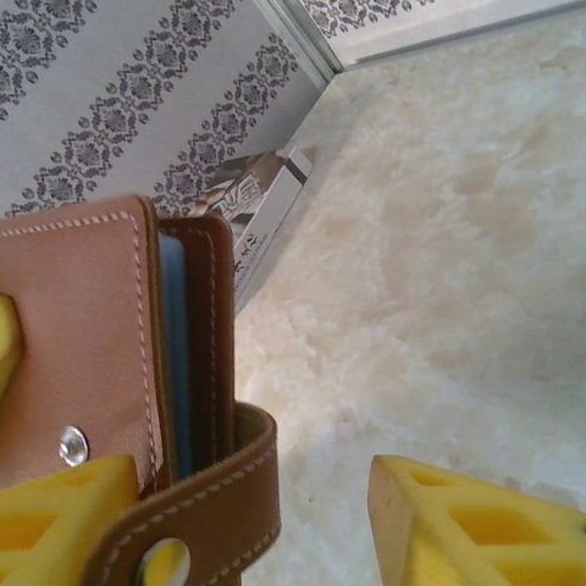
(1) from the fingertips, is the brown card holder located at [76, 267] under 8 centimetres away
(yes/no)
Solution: yes
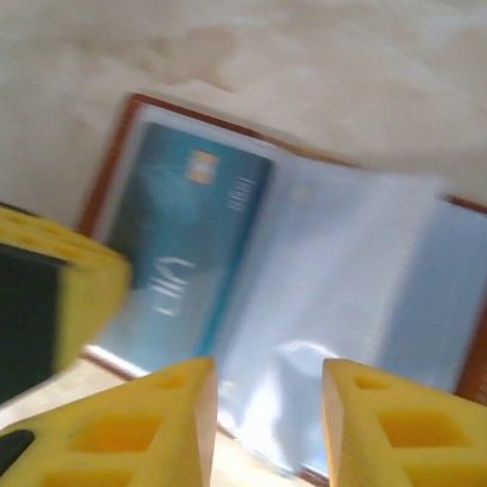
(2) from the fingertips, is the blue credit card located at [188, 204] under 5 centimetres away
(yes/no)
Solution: no
